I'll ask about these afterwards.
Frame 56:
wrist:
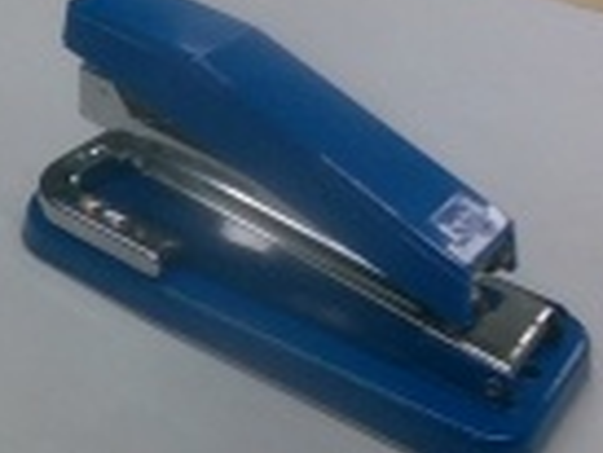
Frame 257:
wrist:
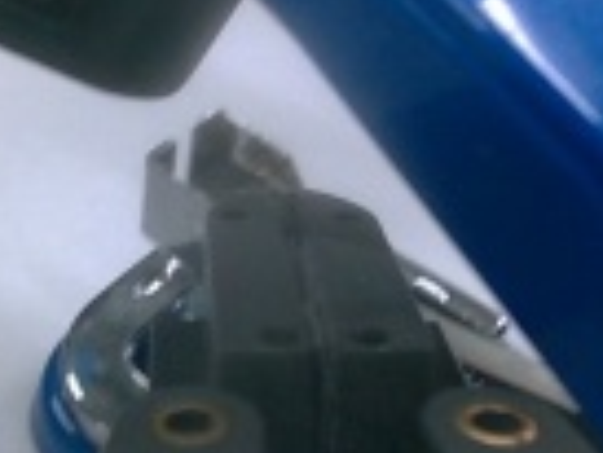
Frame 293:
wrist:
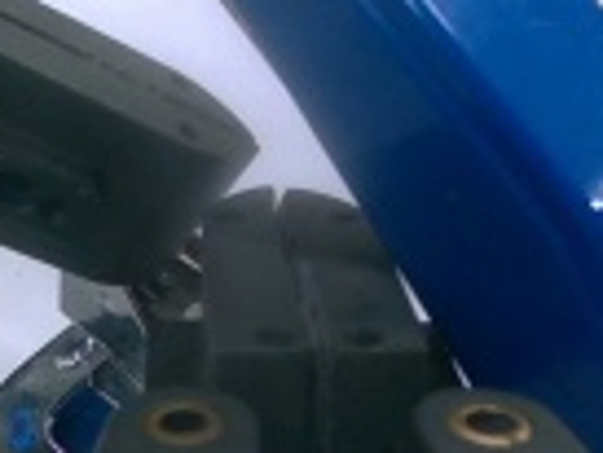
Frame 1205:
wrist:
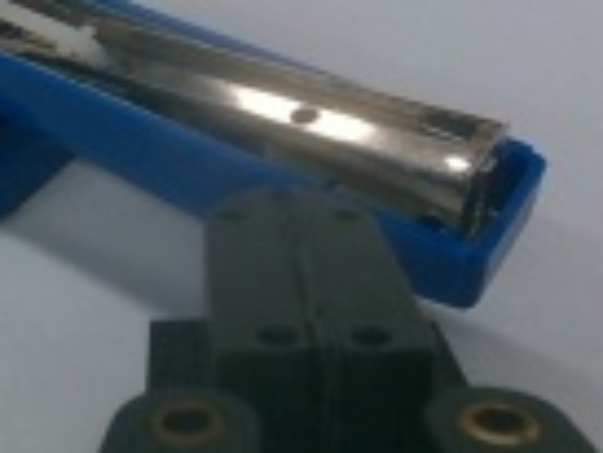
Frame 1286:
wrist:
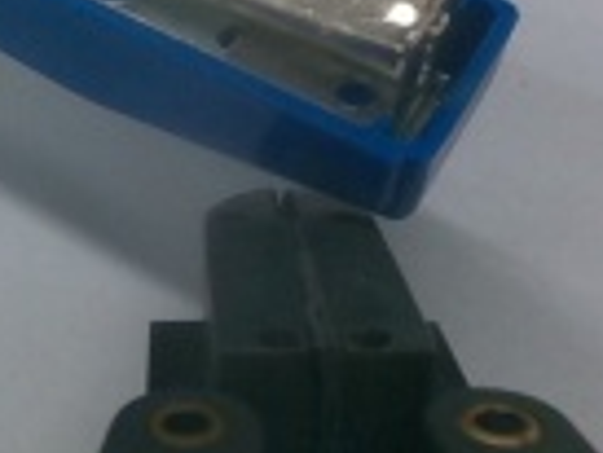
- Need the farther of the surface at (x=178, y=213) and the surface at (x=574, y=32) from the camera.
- the surface at (x=574, y=32)
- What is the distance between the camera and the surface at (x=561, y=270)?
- 0.123 m
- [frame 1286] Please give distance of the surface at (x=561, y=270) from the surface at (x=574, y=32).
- 0.040 m
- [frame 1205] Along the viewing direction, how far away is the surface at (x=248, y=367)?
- 0.075 m
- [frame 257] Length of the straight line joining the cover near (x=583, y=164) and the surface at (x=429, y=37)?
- 0.017 m
